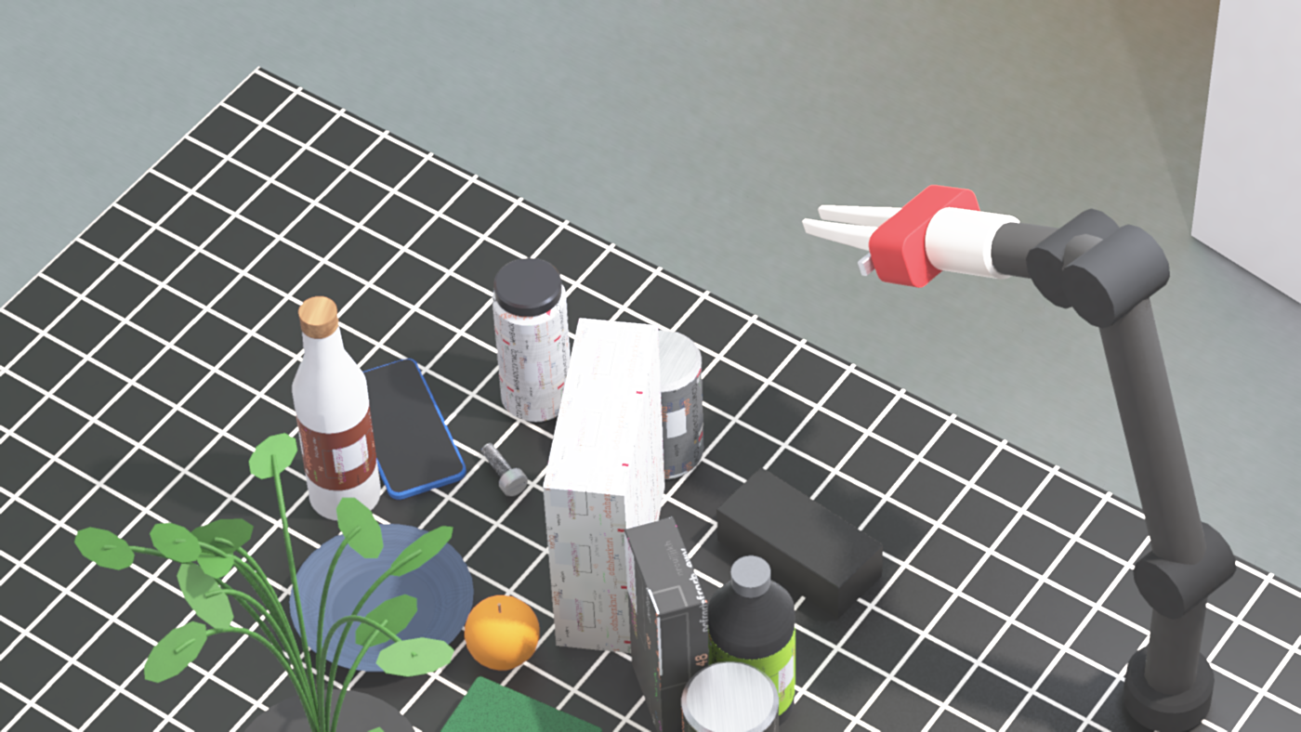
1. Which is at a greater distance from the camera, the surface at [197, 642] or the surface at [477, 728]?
the surface at [477, 728]
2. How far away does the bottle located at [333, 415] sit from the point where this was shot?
2.92 metres
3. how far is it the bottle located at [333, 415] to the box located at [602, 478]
0.26 metres
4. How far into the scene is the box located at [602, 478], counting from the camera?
2.78 metres
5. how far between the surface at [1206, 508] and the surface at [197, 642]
1.84 metres
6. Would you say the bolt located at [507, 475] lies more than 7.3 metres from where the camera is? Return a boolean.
false
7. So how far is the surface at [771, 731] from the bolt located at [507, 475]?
0.38 metres
